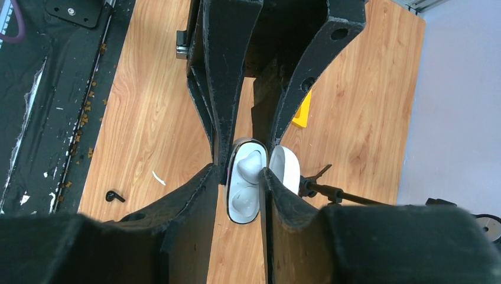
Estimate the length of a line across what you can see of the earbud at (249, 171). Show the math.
True span ≈ 1.4 cm
Edge pixels: (242, 176), (261, 163)
Apparent span = √((261 - 242)² + (176 - 163)²) = 23 px
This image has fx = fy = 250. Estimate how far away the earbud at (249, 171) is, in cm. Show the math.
Distance from the camera = focal length · true span / apparent span = 250 · 1.4 / 23 = 15.2 cm
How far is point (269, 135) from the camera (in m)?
0.157
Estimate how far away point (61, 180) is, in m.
0.401
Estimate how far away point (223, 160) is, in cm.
15.9
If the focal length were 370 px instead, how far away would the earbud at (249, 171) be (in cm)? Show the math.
Distance from the camera = focal length · true span / apparent span = 370 · 1.4 / 23 = 22.5 cm
